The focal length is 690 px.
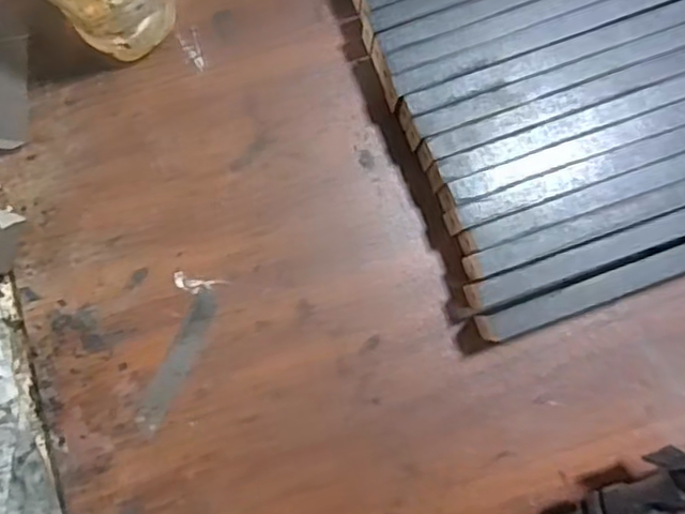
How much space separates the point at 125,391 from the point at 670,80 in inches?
15.96

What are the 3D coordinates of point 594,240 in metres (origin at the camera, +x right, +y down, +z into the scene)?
(0.153, -0.013, 0.436)

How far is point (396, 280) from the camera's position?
1.542 ft

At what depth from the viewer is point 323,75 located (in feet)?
1.564

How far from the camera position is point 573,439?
0.468 m

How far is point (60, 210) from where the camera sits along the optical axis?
468 mm

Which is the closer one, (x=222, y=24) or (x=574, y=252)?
(x=574, y=252)

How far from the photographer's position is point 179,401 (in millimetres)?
461

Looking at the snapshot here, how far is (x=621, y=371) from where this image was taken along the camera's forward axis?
472mm

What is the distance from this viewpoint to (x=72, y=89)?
1.543 feet

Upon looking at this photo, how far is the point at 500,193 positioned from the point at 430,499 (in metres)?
0.196

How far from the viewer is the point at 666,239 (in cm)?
43.9

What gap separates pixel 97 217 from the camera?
0.469m

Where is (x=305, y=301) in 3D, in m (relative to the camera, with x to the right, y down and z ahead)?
(-0.026, 0.027, 0.466)

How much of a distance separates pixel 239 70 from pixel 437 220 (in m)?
0.175

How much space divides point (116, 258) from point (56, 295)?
0.155 feet

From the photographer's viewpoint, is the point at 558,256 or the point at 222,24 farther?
the point at 222,24

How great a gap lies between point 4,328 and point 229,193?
0.603 feet

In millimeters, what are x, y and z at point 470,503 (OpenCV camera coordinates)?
(77, 150, 459)

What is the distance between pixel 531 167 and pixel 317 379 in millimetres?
194
